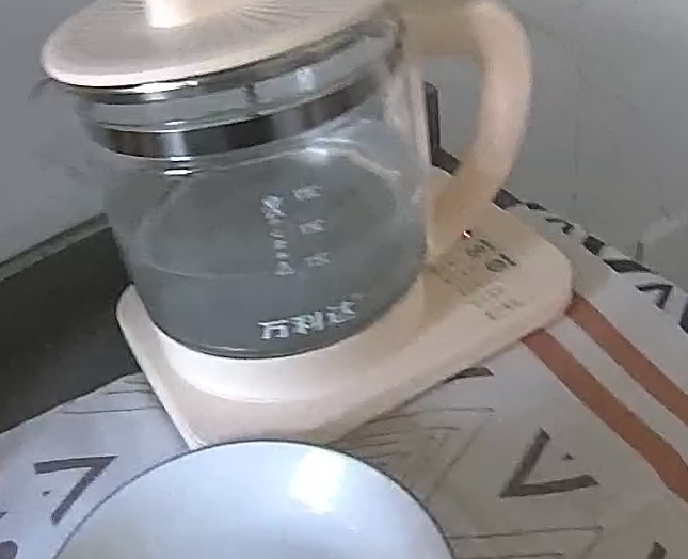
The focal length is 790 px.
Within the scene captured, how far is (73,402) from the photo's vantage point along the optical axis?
1.370 ft

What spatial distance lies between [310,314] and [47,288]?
8.17 inches

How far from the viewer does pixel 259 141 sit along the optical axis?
29.6 cm

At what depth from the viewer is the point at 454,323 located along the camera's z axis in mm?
403

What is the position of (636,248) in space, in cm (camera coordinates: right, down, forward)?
(32.6, -4.3, 84.9)

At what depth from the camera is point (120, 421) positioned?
0.404 meters

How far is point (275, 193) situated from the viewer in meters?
0.306

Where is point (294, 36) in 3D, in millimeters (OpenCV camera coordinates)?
(-16, -87, 275)

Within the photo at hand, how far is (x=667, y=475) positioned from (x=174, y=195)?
25.3 centimetres

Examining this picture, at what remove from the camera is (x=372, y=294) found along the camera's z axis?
0.355 m

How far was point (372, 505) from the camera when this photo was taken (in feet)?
1.062

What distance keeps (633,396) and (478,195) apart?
131 millimetres

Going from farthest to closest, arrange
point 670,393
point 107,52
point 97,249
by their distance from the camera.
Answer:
point 97,249 → point 670,393 → point 107,52

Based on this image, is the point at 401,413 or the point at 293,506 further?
the point at 401,413

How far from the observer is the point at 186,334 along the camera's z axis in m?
0.364

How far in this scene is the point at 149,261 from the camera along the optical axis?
345 millimetres

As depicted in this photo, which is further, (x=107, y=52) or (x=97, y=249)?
(x=97, y=249)

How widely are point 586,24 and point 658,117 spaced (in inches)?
6.65

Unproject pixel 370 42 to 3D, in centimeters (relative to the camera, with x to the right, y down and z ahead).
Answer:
(1.1, -9.5, 30.6)

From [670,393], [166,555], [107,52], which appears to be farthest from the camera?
[670,393]

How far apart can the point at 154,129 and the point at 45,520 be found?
20.3cm

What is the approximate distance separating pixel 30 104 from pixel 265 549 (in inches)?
11.18
